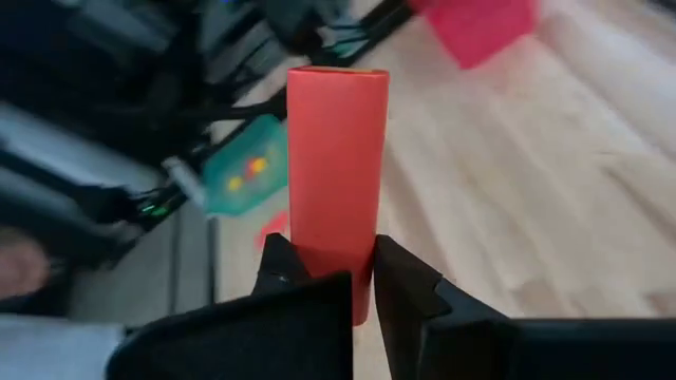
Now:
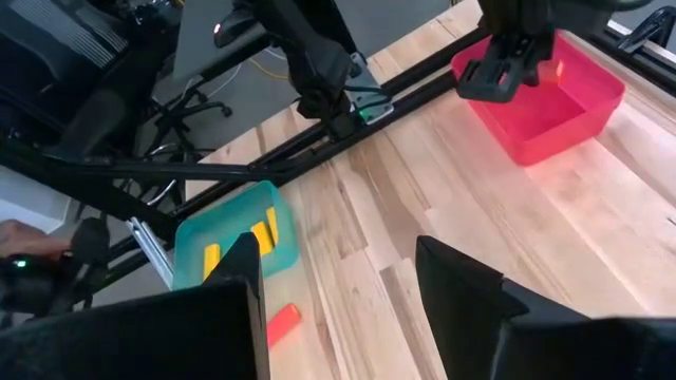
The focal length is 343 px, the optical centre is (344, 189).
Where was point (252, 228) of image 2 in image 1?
[260, 158]
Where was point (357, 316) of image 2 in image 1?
hidden
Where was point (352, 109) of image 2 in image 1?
[328, 44]
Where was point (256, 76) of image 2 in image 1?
hidden
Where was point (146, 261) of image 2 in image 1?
[190, 197]
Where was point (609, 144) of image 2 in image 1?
[541, 34]
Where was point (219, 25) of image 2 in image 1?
out of view
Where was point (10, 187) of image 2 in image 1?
[108, 170]
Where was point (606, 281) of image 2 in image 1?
[519, 154]
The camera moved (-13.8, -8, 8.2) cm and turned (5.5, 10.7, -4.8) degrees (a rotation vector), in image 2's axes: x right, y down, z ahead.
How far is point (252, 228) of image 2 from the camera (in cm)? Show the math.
Match in image 1: (260, 158)
Lens distortion: small
Without the rotation = (260, 158) rotated by (-5.5, -10.7, 4.8) degrees = (190, 180)
Parallax in x = 190 − 252 = -62 px
Pixels from centre = 190 − 344 = -154 px
Depth = (focal length × move right − pixels from centre × move ahead) / parallax = (343 × (-13.8) − (-154) × 8.2) / (-62) = (-4733.4 − (-1262.8)) / (-62) = -3470.6 / (-62) = 56.0 cm
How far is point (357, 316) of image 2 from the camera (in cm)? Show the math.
Match in image 1: hidden, so can't triangulate
Depth by eye ≈ 43.0 cm
